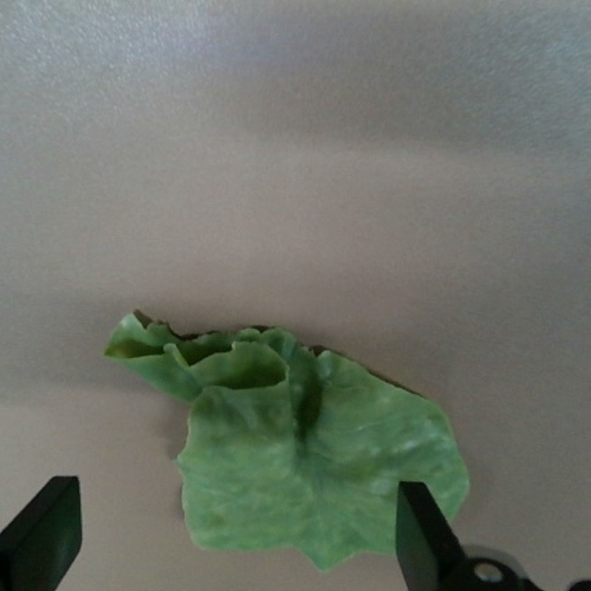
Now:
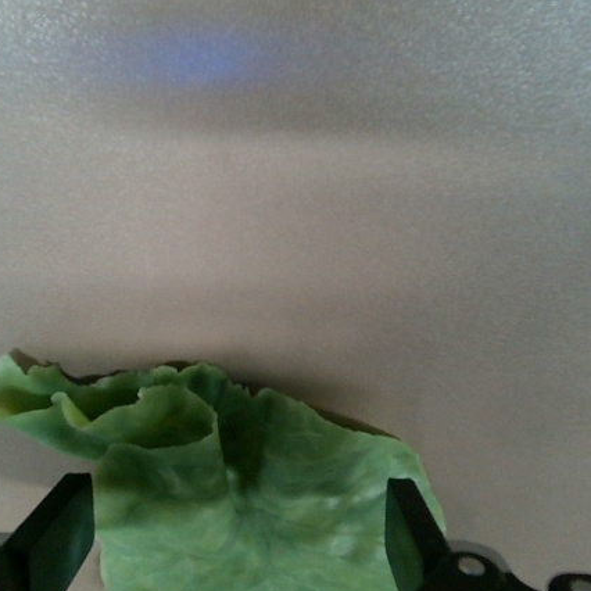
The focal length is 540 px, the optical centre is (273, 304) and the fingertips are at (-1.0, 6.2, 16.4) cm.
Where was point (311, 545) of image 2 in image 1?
[356, 484]
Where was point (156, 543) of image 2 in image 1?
[231, 474]
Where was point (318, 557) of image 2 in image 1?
[362, 494]
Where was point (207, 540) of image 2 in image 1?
[274, 470]
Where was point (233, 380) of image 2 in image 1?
[302, 343]
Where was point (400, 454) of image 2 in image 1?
[433, 415]
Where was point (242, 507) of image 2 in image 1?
[301, 450]
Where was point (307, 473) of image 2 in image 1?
[357, 417]
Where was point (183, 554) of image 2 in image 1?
[252, 486]
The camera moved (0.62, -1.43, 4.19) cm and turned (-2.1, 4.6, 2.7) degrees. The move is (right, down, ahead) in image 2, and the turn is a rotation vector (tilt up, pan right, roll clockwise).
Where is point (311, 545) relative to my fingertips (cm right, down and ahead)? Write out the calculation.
In image 1: (356, 484)
Lens distortion: small
Corrected for the turn = (356, 484) rotated by (2.1, -4.6, -2.7) degrees = (319, 458)
Parallax in y = 458 - 545 = -87 px
Pixels from centre = 458 - 304 = 154 px
Depth = (focal length · move down - pixels from centre · move ahead) / parallax = (540 · (-1.43) - 154 · 4.19) / (-87) = (-772.2 - 645.26) / (-87) = -1417.46 / (-87) = 16.3 cm
Right of the camera = (x - centre x) · depth / focal length = (311 - 273) · 16.3 / 540 = 1.1 cm
Down from the camera = (y - centre y) · depth / focal length = (545 - 304) · 16.3 / 540 = 7.3 cm
From the fingertips = (right, down, depth) - fingertips = (1.1, 7.3, 16.3) - (-1.0, 6.2, 16.4) = (2.1, 1.1, -0.1) cm
Between the fingers? maybe
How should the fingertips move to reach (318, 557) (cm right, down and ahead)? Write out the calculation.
In image 1: (362, 494)
Lens distortion: small
Corrected for the turn = (362, 494) rotated by (2.1, -4.6, -2.7) degrees = (325, 467)
Parallax in y = 467 - 557 = -90 px
Pixels from centre = 467 - 304 = 163 px
Depth = (focal length · move down - pixels from centre · move ahead) / parallax = (540 · (-1.43) - 163 · 4.19) / (-90) = (-772.2 - 682.97) / (-90) = -1455.17 / (-90) = 16.2 cm
Right of the camera = (x - centre x) · depth / focal length = (318 - 273) · 16.2 / 540 = 1.4 cm
Down from the camera = (y - centre y) · depth / focal length = (557 - 304) · 16.2 / 540 = 7.6 cm
From the fingertips = (right, down, depth) - fingertips = (1.4, 7.6, 16.2) - (-1.0, 6.2, 16.4) = (2.4, 1.4, -0.2) cm
Between the fingers? maybe
